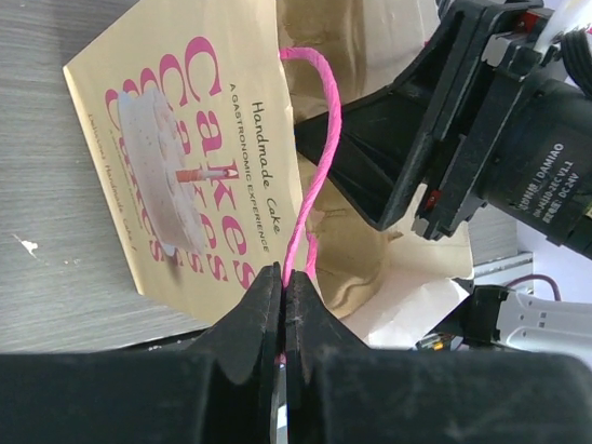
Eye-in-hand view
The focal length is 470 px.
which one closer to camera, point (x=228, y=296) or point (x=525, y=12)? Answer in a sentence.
The nearer one is point (x=525, y=12).
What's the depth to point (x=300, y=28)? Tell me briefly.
261mm from the camera.
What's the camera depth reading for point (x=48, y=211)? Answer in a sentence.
Its depth is about 382mm.
